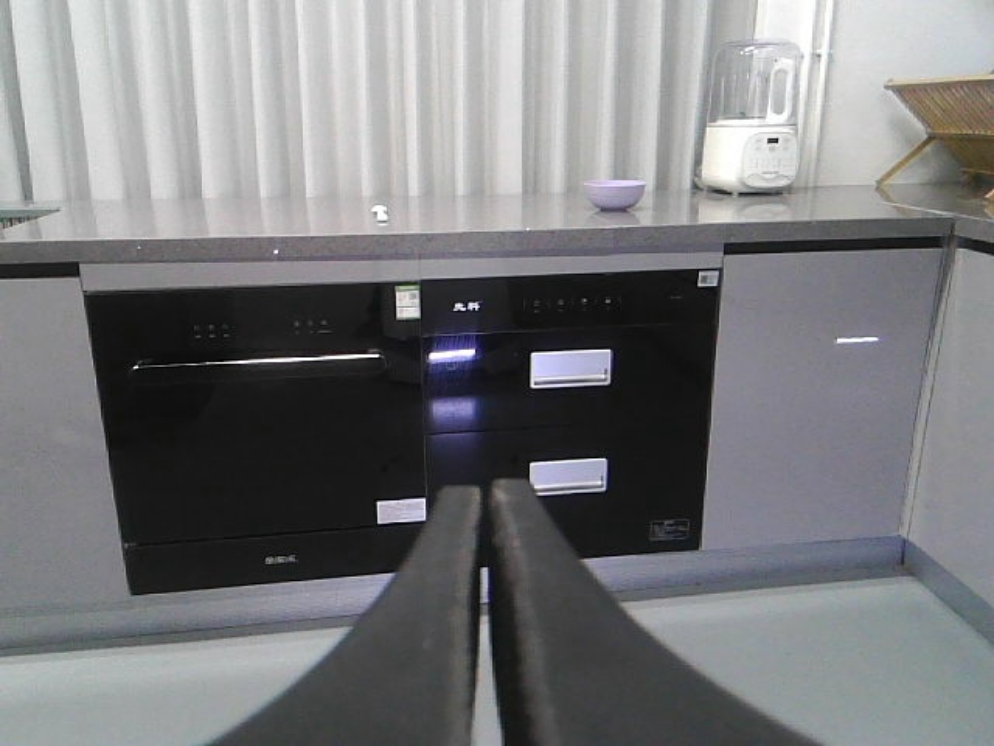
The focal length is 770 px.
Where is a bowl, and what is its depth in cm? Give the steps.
Position in the image: (617, 193)
Edges: (587, 196), (642, 196)
Apparent size = 642 - 587 = 55 px
Actual size: about 11.2 cm
Distance = focal length * actual size / apparent size = 770 * 11.2 / 55 = 156.8 cm
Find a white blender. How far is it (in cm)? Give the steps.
Position in the image: (749, 117)
Edges: (707, 111), (796, 121)
Apparent size = sqrt((796 - 707)^2 + (121 - 111)^2) = 90 px
Actual size: about 22.4 cm
Distance = focal length * actual size / apparent size = 770 * 22.4 / 90 = 191.6 cm
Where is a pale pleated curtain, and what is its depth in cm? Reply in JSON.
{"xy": [312, 94], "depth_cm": 189.7}
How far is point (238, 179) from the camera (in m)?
1.970
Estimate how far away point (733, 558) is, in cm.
169.9
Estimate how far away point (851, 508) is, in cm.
169.4
